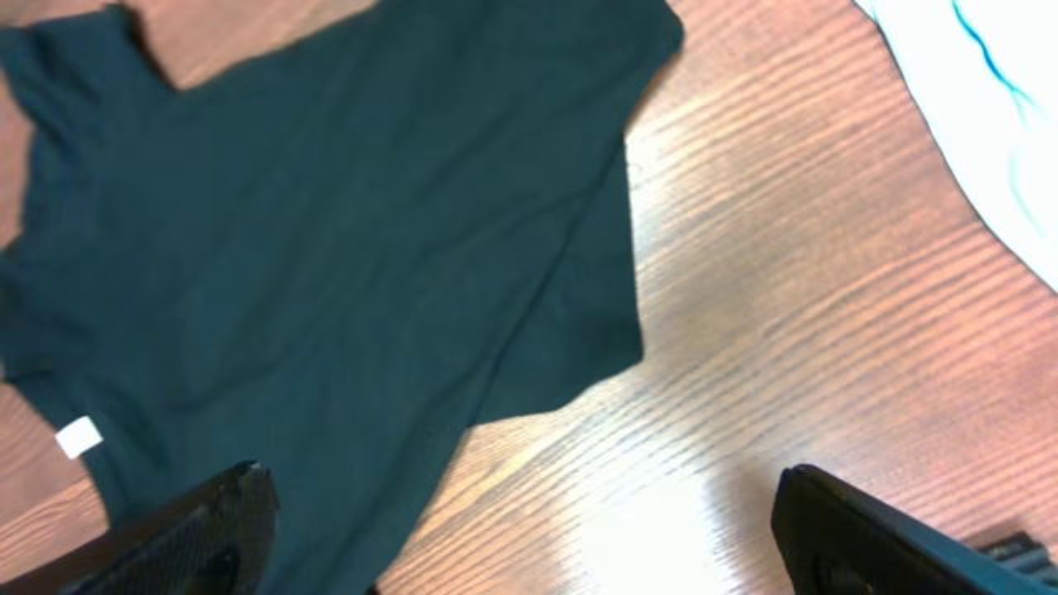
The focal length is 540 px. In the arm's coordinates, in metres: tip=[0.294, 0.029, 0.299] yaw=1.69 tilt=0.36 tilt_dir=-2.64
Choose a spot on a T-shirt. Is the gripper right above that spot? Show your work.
T-shirt: at (318, 281)
Where the gripper would land: (585, 304)
Gap right in the picture ~ -0.215 m
Gap up in the picture ~ 0.014 m
Picture right, in the arm's axes = (cos(yaw), sin(yaw)) = (cos(1.69), sin(1.69)) = (-0.119, 0.993)
Picture up, in the arm's axes = (-sin(yaw), cos(yaw)) = (-0.993, -0.119)
Move = gap right * picture right + gap up * picture up = -0.215 * (-0.119, 0.993) + 0.014 * (-0.993, -0.119) = (0.012, -0.215) m
New position = tip + move = (0.294, 0.029) + (0.012, -0.215) = (0.306, -0.186) m
Length of the move = sqrt(0.012**2 + (-0.215)**2) = 0.215 m
Lined up (within 0.02 m)? 0.215 >= 0.02, so no
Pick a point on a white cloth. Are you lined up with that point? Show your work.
White cloth: at (976, 47)
Where the gripper would land: (585, 304)
Gap right in the picture ~ 0.245 m
Gap up in the picture ~ 0.170 m
Picture right, in the arm's axes = (cos(yaw), sin(yaw)) = (cos(1.69), sin(1.69)) = (-0.119, 0.993)
Picture up, in the arm's axes = (-sin(yaw), cos(yaw)) = (-0.993, -0.119)
Move = gap right * picture right + gap up * picture up = 0.245 * (-0.119, 0.993) + 0.170 * (-0.993, -0.119) = (-0.198, 0.223) m
New position = tip + move = (0.294, 0.029) + (-0.198, 0.223) = (0.096, 0.252) m
Length of the move = sqrt((-0.198)**2 + 0.223**2) = 0.298 m
Lined up (within 0.02 m)? 0.298 >= 0.02, so no
